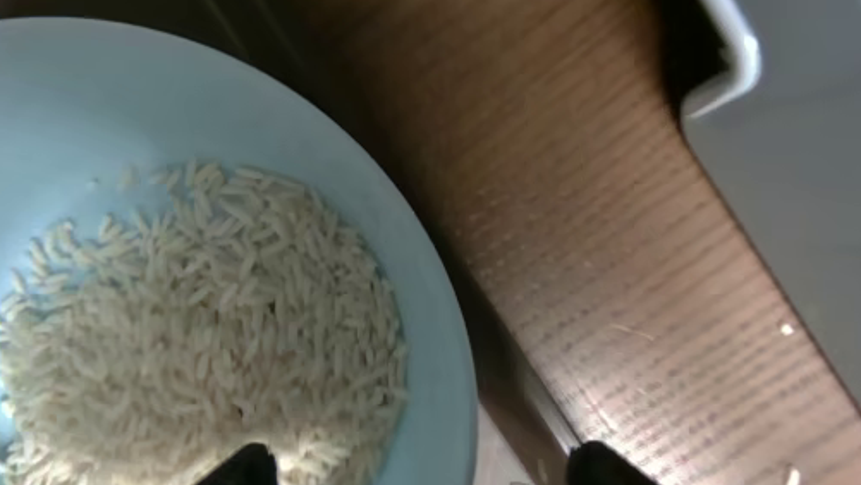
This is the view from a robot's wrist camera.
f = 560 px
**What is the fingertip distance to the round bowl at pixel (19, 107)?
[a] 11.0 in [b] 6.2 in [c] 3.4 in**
[c] 3.4 in

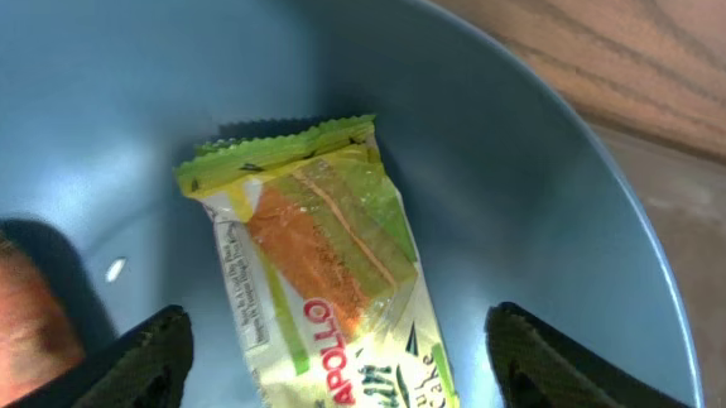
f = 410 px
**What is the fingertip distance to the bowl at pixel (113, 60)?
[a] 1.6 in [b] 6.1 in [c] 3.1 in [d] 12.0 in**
[c] 3.1 in

